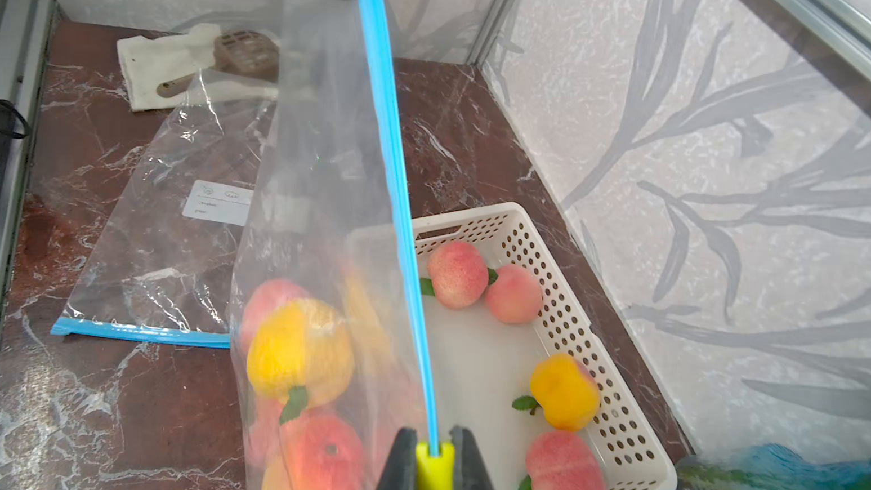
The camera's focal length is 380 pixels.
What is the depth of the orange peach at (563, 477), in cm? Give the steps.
Physical span ≈ 7.0 cm
Opposite edges: (531, 485), (601, 469)
Span in pixels = √((601 − 531)² + (485 − 469)²) = 72 px
Depth = focal length × physical span / span in pixels = 380 × 7.0 / 72 = 36.9 cm
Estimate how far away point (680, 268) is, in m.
0.547
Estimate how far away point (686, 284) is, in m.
0.542
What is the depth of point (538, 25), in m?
0.724
